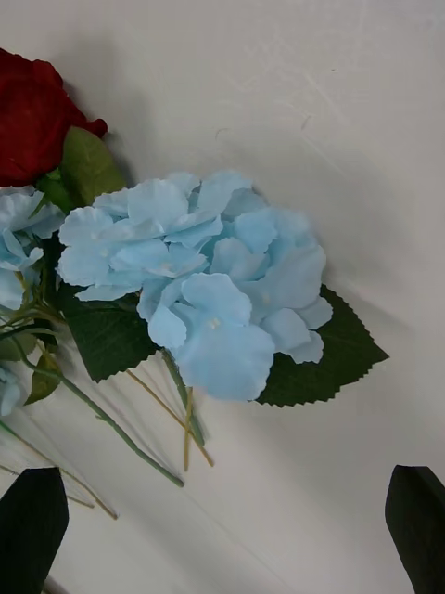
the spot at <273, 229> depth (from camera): 182 millimetres
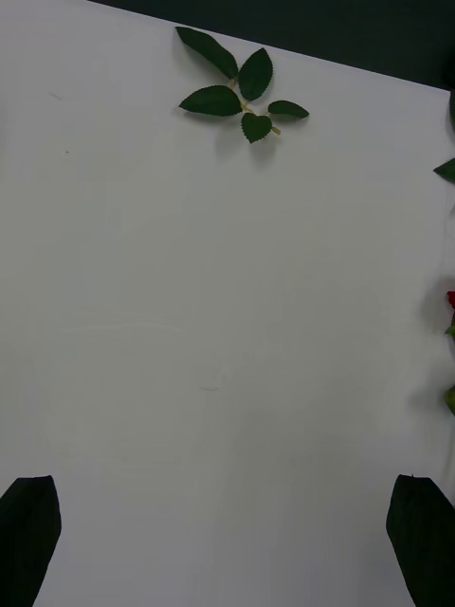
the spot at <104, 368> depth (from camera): 328 millimetres
